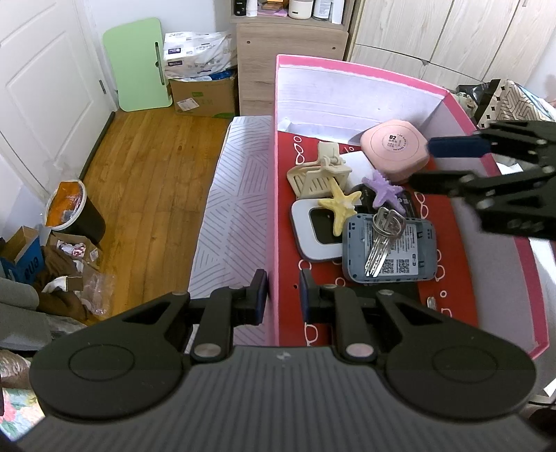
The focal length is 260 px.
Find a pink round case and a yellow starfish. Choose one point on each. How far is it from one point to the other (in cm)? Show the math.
Pink round case: at (394, 147), depth ≈ 25.5 cm
Yellow starfish: at (341, 205), depth ≈ 22.0 cm
Offset in the image plane ≈ 9.6 cm
Depth offset = 25.5 − 22.0 = 3.5 cm
Total distance = √(offset in the image plane² + depth offset²) = √(9.6² + 3.5²) = 10.2 cm
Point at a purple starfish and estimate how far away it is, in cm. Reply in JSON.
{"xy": [384, 190], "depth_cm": 23.7}
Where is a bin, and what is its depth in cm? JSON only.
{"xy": [74, 212], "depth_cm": 71.9}
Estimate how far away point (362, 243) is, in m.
0.203
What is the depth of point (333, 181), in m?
0.227
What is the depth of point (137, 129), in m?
1.239
